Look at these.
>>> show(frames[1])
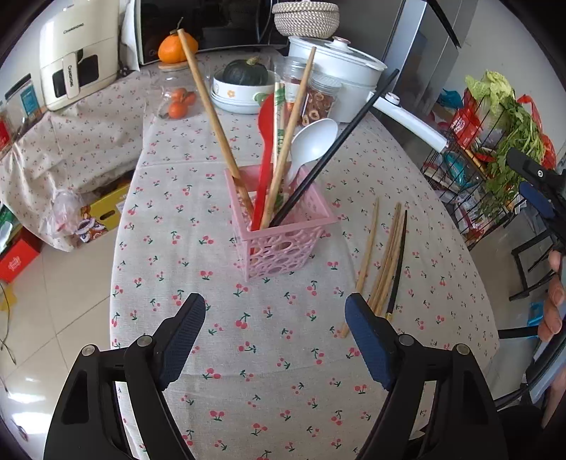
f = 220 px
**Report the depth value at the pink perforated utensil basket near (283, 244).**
around 19.0 cm

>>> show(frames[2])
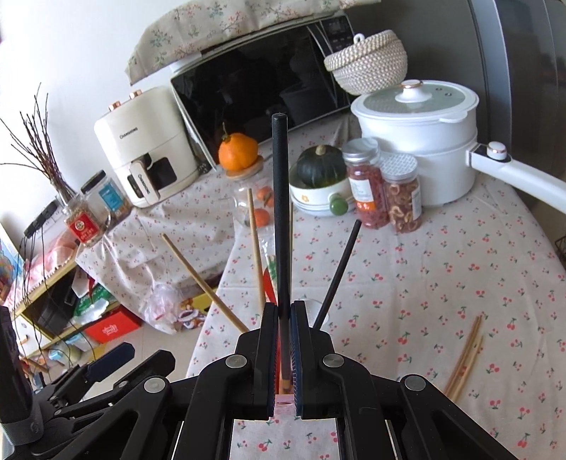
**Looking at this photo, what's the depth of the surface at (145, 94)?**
around 51.2 cm

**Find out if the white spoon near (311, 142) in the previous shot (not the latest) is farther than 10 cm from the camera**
yes

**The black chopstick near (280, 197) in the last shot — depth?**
around 10.2 cm

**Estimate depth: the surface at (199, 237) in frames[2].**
around 70.9 cm

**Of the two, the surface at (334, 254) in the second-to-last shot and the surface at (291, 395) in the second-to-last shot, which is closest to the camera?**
the surface at (291, 395) in the second-to-last shot

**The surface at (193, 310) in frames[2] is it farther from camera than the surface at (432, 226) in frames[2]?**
yes

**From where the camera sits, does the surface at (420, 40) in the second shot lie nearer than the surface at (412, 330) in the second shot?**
no

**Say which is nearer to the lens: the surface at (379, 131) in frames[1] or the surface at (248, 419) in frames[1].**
the surface at (248, 419) in frames[1]

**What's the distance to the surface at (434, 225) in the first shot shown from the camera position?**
around 33.2 cm

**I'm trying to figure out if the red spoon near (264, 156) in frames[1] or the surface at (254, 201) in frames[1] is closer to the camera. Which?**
the red spoon near (264, 156) in frames[1]

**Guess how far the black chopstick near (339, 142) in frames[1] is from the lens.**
around 16.3 cm

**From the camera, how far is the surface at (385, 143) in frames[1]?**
around 45.2 cm

